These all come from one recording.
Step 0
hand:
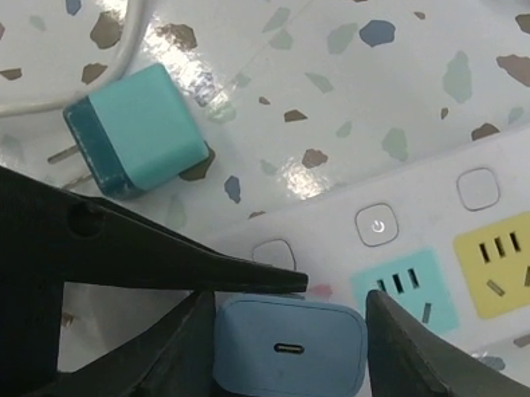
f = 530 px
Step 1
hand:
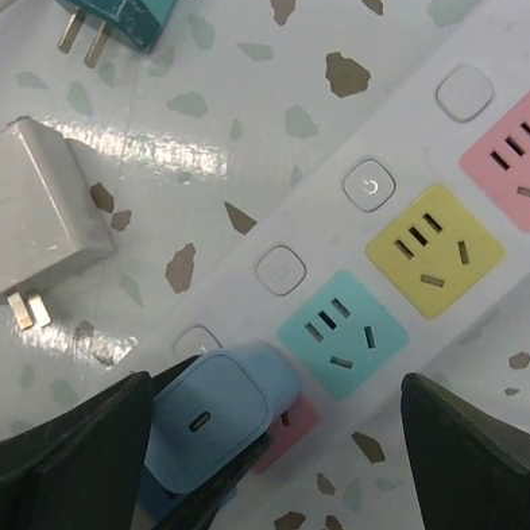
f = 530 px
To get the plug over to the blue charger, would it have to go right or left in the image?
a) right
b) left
a)

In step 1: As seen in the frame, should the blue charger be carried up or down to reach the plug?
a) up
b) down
a)

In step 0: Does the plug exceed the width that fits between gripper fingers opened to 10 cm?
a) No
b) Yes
a)

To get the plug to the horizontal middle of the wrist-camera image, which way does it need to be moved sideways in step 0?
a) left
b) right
b)

